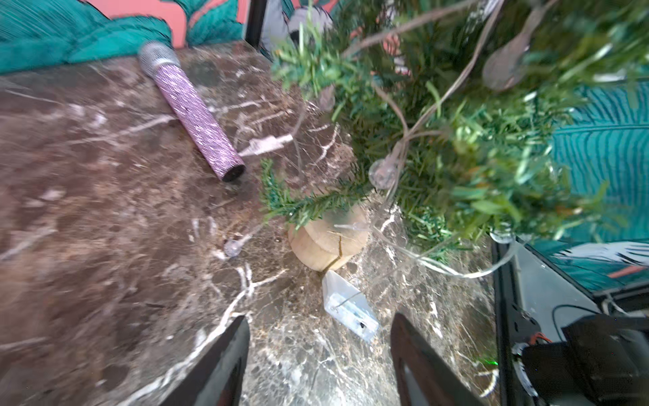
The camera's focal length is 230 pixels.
(1) Do we move right or left to line up with the battery box located at (349,309)?
a) left b) right
Solution: b) right
(2) So how far away from us is the battery box located at (349,309) in this picture?
a) 2.8 in b) 8.9 in c) 5.0 in
Solution: b) 8.9 in
